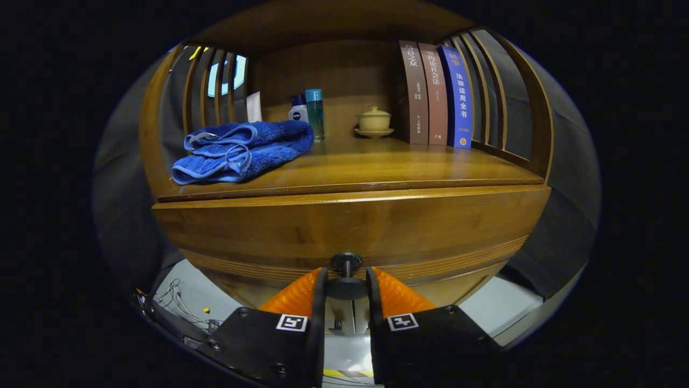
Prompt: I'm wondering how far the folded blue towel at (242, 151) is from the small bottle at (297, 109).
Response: around 25.8 cm

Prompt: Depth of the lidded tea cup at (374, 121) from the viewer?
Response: around 32.2 cm

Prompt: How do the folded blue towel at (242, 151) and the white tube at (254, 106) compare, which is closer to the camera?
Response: the folded blue towel

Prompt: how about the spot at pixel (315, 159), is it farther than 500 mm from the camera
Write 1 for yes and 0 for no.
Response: 0

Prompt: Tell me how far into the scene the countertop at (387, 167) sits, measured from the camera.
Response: around 16.0 cm

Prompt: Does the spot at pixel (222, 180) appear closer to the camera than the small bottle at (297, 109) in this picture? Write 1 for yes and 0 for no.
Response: 1

